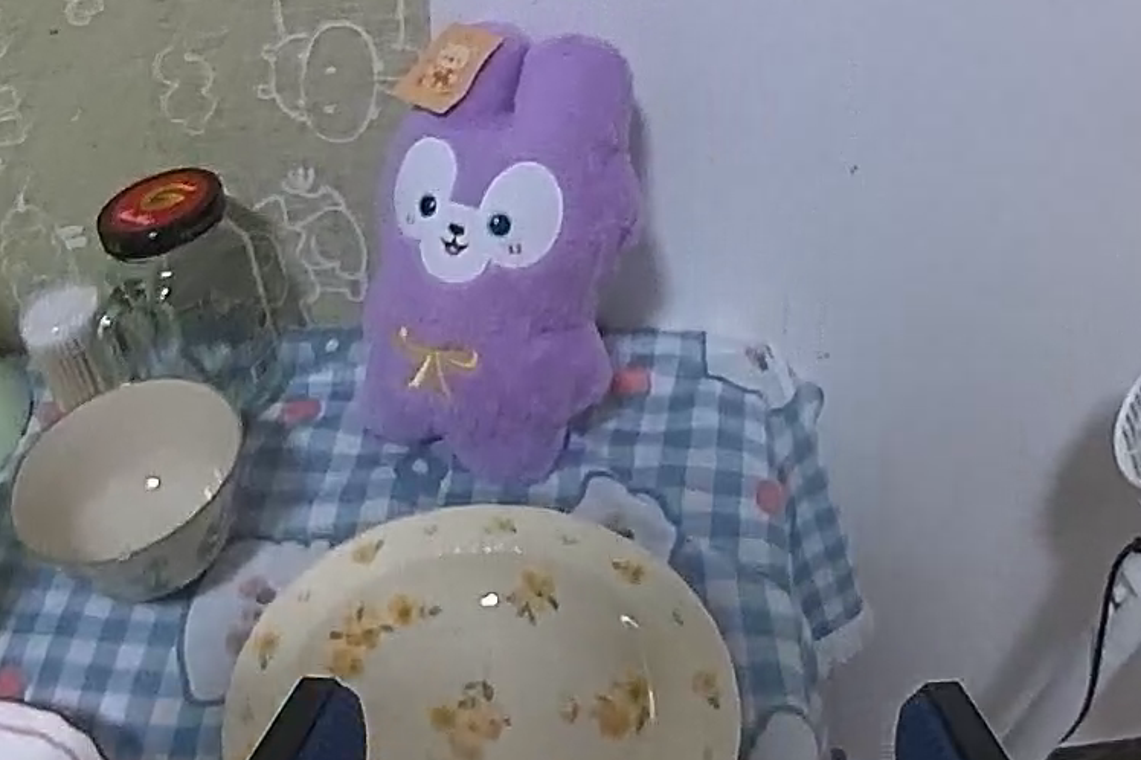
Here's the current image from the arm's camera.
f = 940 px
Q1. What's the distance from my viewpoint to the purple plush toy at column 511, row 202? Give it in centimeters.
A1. About 41.7 centimeters from the camera.

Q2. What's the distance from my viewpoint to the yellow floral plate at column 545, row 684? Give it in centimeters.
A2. About 39.3 centimeters from the camera.

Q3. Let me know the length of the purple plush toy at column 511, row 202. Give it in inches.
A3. It's about 8.4 inches long.

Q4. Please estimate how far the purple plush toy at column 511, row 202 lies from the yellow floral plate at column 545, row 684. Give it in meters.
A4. Close to 0.215 meters.

